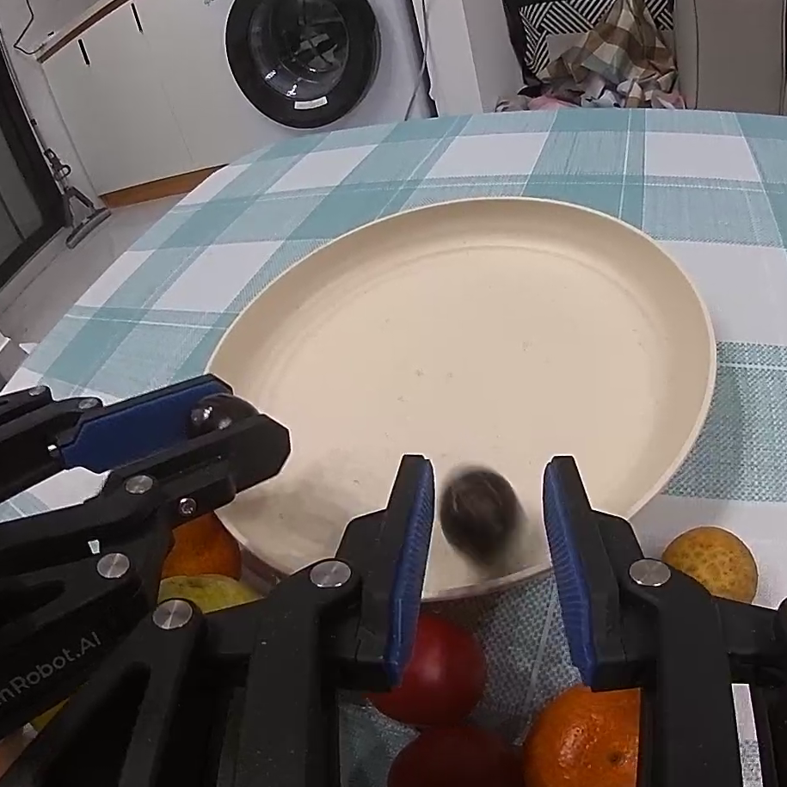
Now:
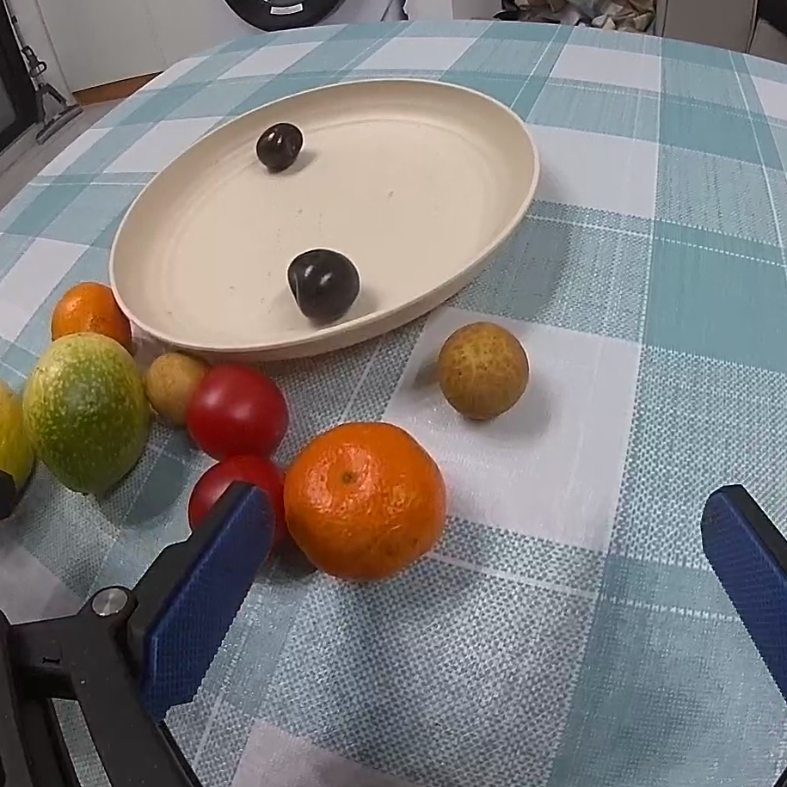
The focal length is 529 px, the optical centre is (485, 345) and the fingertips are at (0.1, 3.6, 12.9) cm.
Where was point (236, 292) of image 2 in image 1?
[365, 486]
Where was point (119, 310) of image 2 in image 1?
[226, 531]
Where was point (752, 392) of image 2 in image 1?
out of view
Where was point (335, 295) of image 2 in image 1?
[511, 533]
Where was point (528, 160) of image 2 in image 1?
[688, 304]
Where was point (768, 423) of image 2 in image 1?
out of view
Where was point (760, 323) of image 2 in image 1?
out of view
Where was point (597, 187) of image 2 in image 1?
[744, 313]
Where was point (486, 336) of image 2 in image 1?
[720, 552]
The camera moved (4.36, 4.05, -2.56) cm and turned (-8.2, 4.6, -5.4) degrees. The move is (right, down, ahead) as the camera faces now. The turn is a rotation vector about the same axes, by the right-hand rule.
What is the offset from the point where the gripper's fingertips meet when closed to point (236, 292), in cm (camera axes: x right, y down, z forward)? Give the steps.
In image 1: (365, 486)
Lens distortion: too large to triangulate
Estimated depth ≈ 19.9 cm
Right of the camera ≈ -10.2 cm
Down from the camera ≈ -2.1 cm
Offset = (right, down, depth) - fingertips = (-10.2, -2.1, 19.9) - (0.1, 3.6, 12.9) = (-10.3, -5.7, 7.0) cm
Between the fingers? no
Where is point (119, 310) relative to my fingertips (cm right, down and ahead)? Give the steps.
In image 1: (226, 531)
Lens distortion: too large to triangulate
Estimated depth ≈ 17.0 cm
Right of the camera ≈ -14.3 cm
Down from the camera ≈ -1.4 cm
Offset = (right, down, depth) - fingertips = (-14.3, -1.4, 17.0) - (0.1, 3.6, 12.9) = (-14.4, -5.0, 4.1) cm
Between the fingers? no
